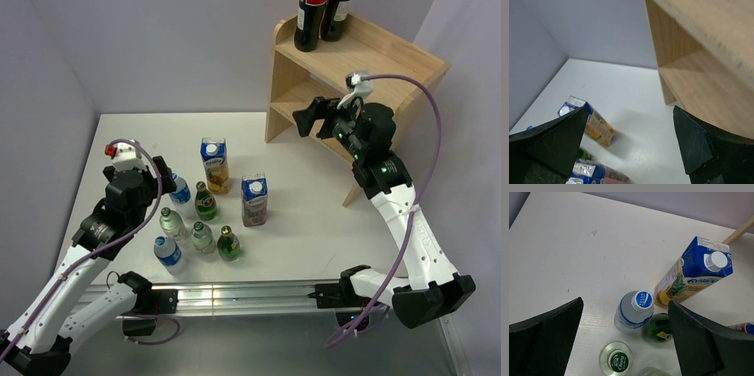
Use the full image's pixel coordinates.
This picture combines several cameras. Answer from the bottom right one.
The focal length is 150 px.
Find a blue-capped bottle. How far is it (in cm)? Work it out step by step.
Position in the image: (633, 311)
Edges: (621, 299), (645, 323)
Size in the image = √((645 − 621)² + (323 − 299)²) = 34 px
Real size ≈ 5.9 cm
Distance from the camera = focal length × real size ÷ size in the image = 150 × 5.9 ÷ 34 = 26.0 cm
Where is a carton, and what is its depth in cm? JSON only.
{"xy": [696, 274], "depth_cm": 25.8}
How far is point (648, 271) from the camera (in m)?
0.480
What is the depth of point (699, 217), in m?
0.606
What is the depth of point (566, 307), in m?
0.116
